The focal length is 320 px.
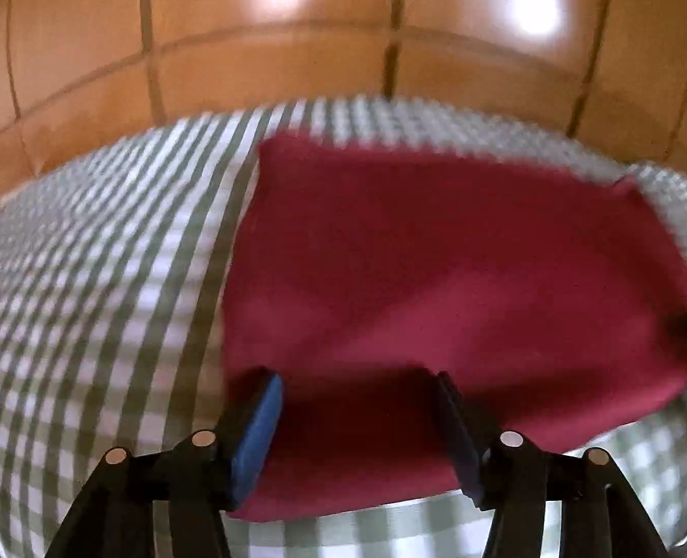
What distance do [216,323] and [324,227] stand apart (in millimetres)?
75

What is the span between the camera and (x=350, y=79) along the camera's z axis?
0.380 m

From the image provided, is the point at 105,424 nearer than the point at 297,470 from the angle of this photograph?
No

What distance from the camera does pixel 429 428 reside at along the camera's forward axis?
9.6 cm

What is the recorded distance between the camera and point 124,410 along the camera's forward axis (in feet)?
0.379

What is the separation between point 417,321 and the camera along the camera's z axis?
11.7 centimetres

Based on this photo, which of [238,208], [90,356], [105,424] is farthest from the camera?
[238,208]

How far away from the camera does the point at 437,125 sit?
1.094 ft

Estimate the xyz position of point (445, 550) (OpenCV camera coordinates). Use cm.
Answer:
(3.6, 9.8, 7.8)

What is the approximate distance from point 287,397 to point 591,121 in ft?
2.270

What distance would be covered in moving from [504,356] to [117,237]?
0.280 meters

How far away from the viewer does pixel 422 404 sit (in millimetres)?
102

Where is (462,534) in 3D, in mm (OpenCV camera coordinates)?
(44, 95, 82)

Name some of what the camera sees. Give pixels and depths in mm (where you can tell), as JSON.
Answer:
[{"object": "green-and-white checked cloth", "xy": [77, 292]}, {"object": "red garment", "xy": [434, 276], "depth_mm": 129}, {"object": "orange tiled floor", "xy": [266, 77], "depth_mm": 362}]

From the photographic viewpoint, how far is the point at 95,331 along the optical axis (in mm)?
147

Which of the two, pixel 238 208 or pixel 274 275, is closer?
pixel 274 275

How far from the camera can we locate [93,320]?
15.3 cm

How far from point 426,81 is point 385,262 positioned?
39.3cm
